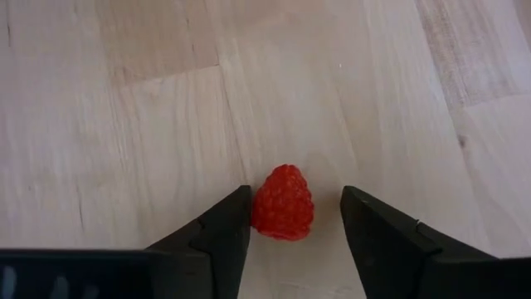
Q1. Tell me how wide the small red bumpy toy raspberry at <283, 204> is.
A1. roughly 0.020 m

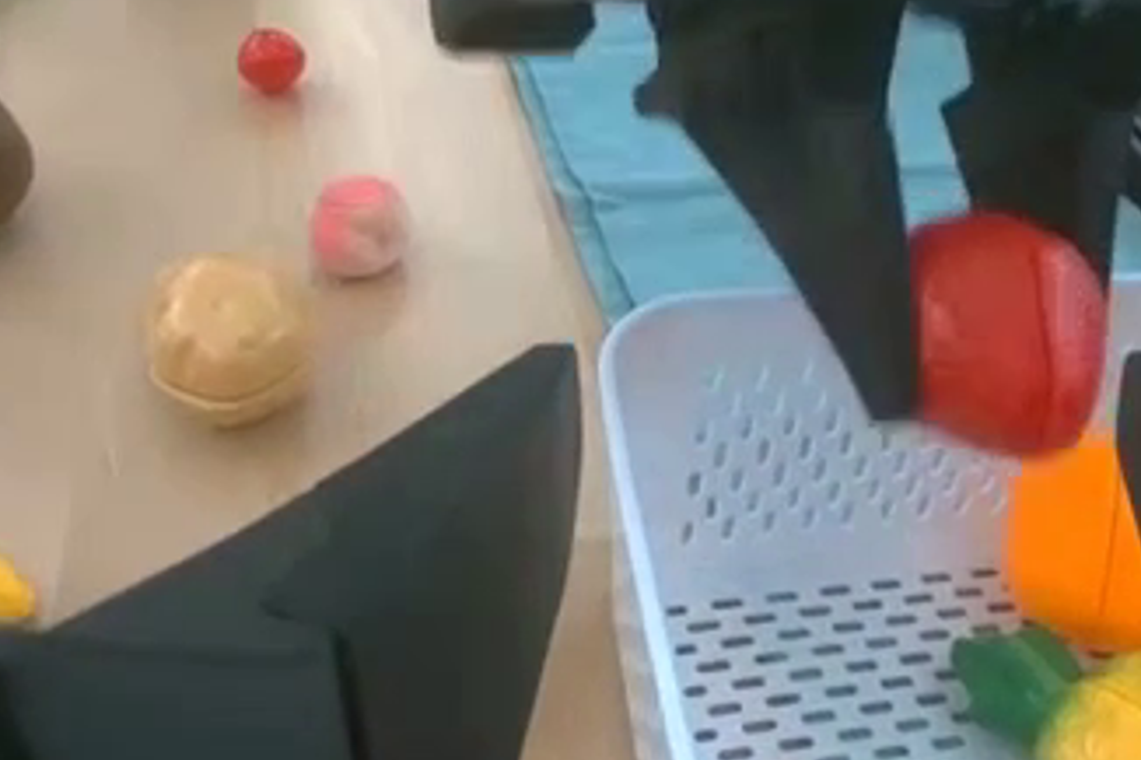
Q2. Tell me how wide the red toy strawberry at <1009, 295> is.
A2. roughly 0.033 m

